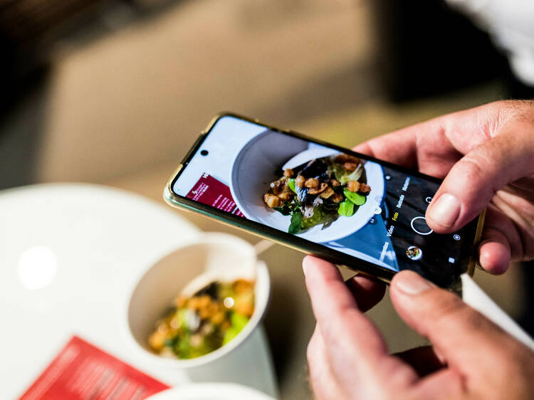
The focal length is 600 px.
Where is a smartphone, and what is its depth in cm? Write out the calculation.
Position in the image: (320, 201)
Edge pixels: (187, 156), (473, 254)
Size in pixels = sqrt((473 - 187)**2 + (254 - 156)**2) = 302 px
True size ~ 15.2 cm
Distance = focal length * true size / size in pixels = 600 * 15.2 / 302 = 30.2 cm
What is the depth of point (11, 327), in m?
0.333
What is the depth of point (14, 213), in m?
0.387
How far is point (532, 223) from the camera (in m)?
0.343
